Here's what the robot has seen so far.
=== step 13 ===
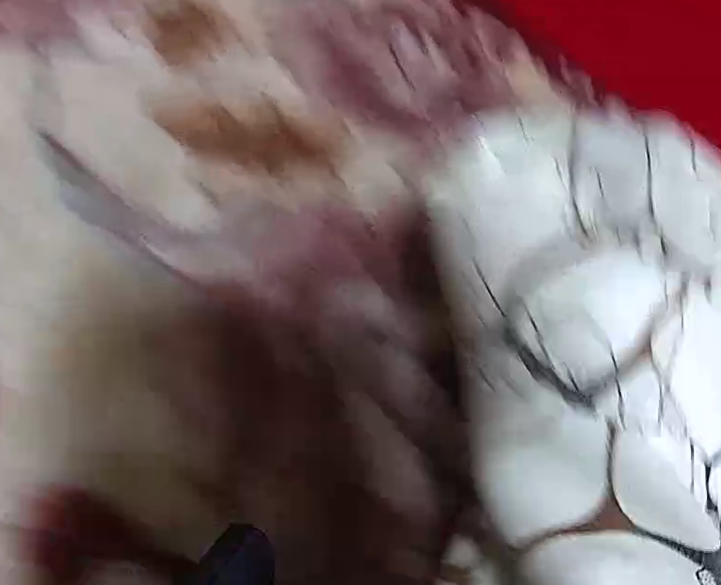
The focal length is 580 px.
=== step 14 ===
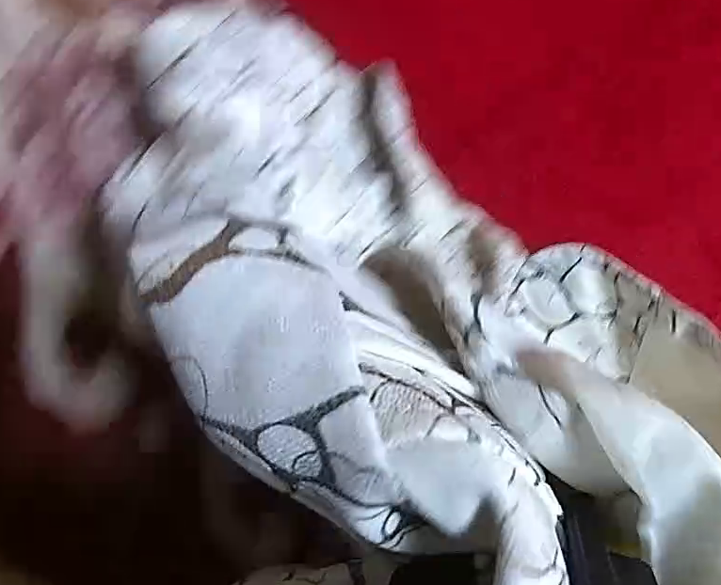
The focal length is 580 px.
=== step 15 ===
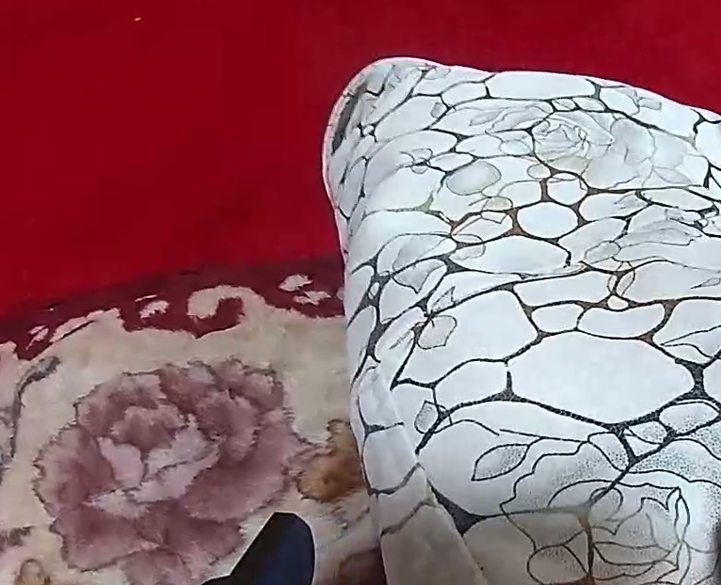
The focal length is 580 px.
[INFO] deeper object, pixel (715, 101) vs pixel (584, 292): Pixel (715, 101)
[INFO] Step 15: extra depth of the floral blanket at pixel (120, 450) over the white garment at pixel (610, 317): 126 millimeters
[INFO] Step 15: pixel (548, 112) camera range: 225 millimeters
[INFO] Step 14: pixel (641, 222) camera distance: 681 millimeters
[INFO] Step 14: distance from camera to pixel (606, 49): 612 millimeters
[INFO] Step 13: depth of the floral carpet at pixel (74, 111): 175 millimeters
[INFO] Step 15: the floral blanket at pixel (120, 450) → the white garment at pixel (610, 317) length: 239 millimeters
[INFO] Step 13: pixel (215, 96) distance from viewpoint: 204 millimeters
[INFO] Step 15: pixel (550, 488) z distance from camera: 113 millimeters
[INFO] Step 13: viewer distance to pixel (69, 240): 148 millimeters
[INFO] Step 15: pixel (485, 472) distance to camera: 122 millimeters
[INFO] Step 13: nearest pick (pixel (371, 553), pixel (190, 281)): Pixel (371, 553)
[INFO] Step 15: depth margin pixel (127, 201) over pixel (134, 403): 152 millimeters
